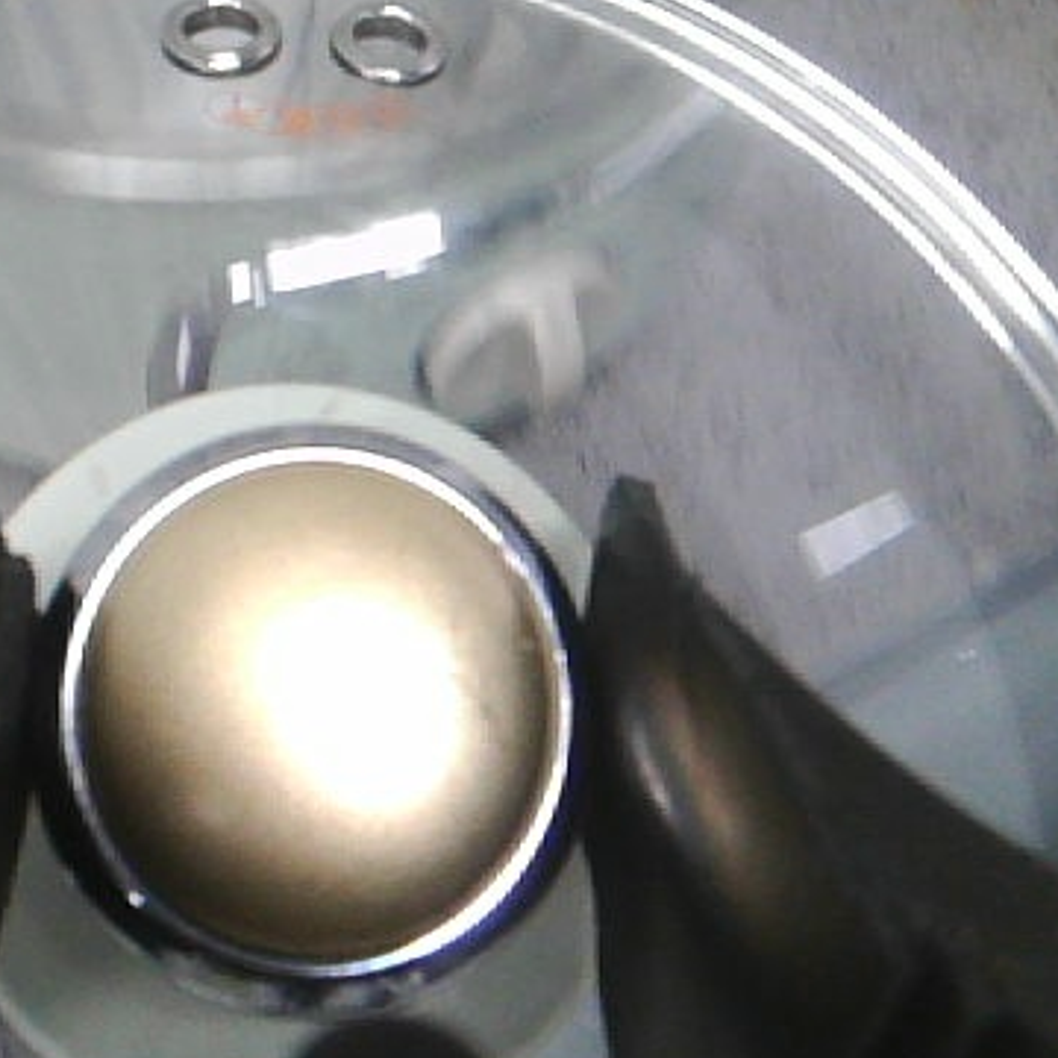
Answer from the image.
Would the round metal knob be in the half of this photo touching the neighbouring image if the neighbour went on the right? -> No.
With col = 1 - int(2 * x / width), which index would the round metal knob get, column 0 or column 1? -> Column 1.
